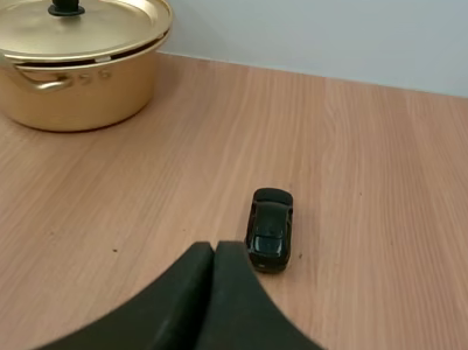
Q: Could you tell me the width of the small black car?
A: Approximately 26 millimeters
Q: Which is more close to camera, the pot or the small black car?
A: The small black car
Q: Estimate the distance between the camera and the gold lid.
A: Approximately 376 millimeters
